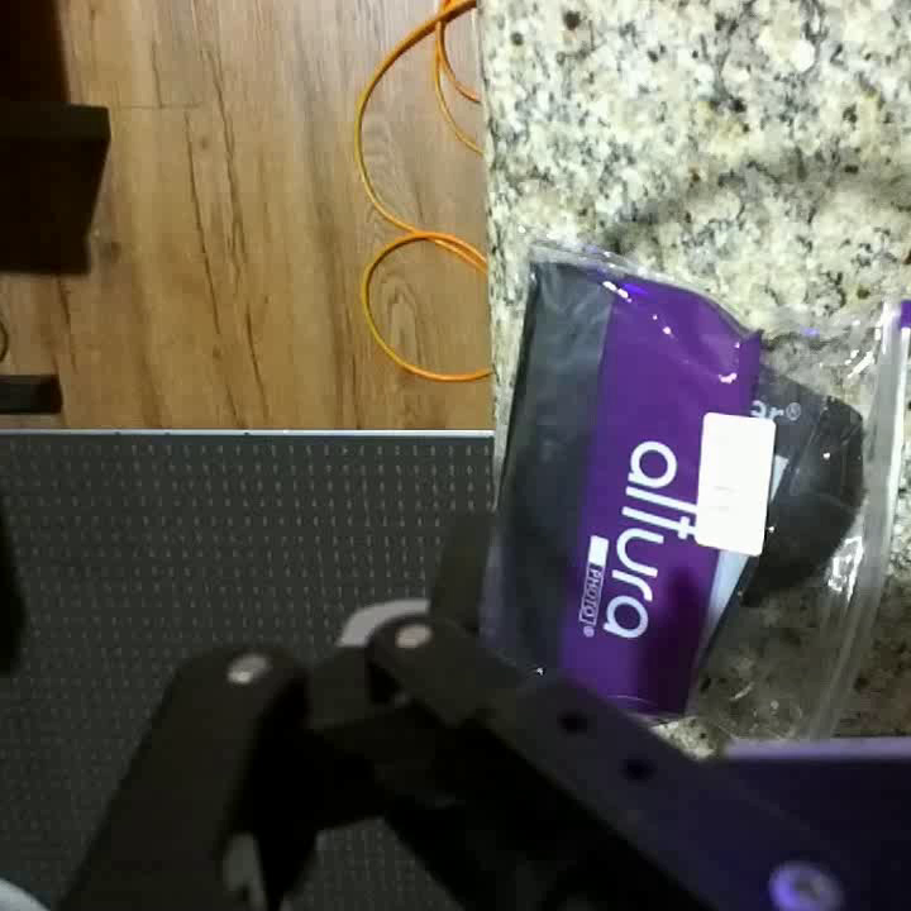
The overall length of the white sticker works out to 51 mm.
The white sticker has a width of 26 mm.
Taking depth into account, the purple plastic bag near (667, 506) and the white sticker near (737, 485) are 28 mm apart.
